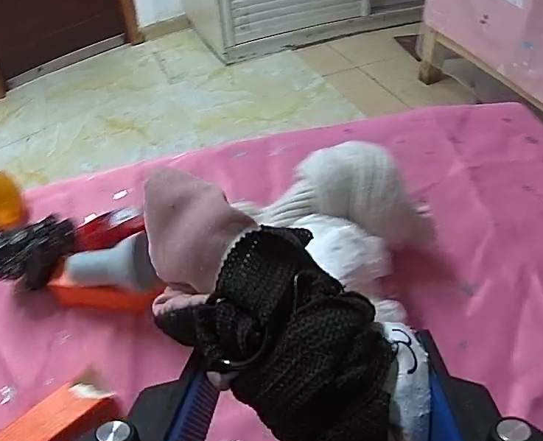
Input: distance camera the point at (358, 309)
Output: 9.4 centimeters.
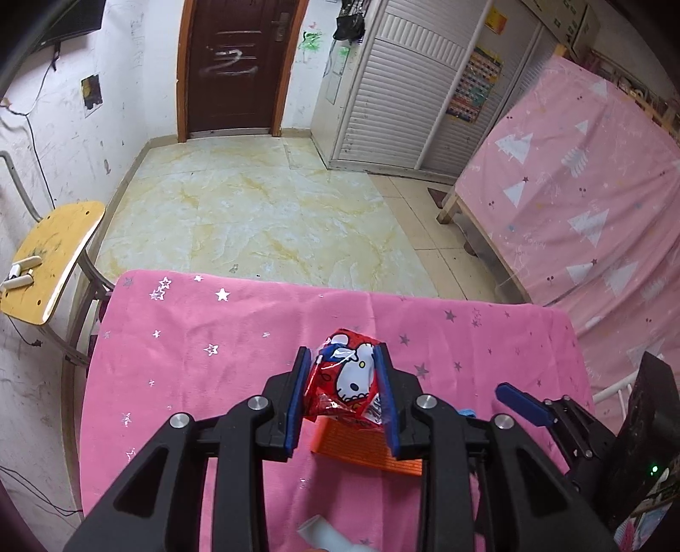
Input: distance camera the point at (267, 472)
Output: 12.8 centimeters.
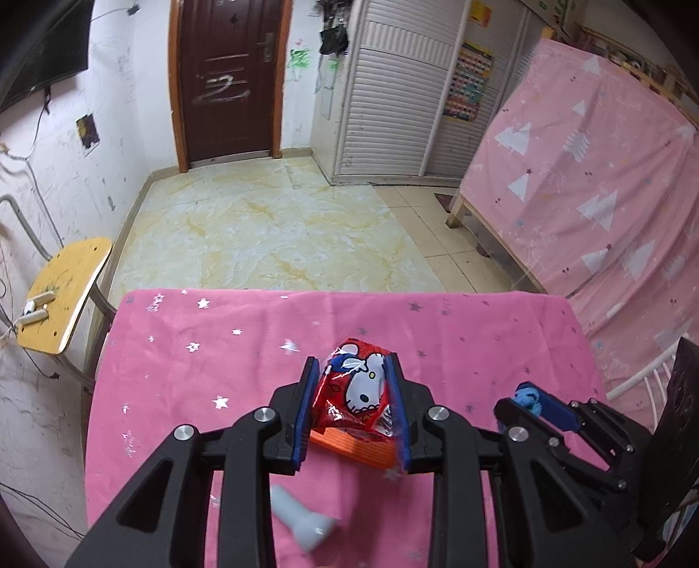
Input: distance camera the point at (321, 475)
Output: 15.6 centimeters.
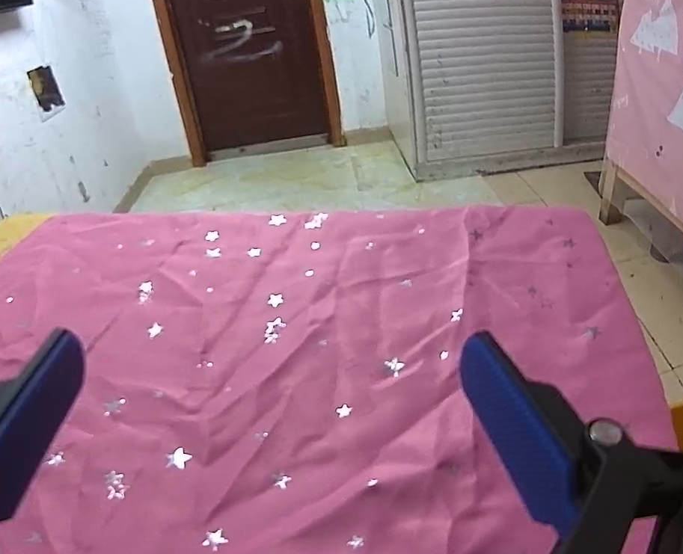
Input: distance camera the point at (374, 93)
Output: 243.4 centimeters.
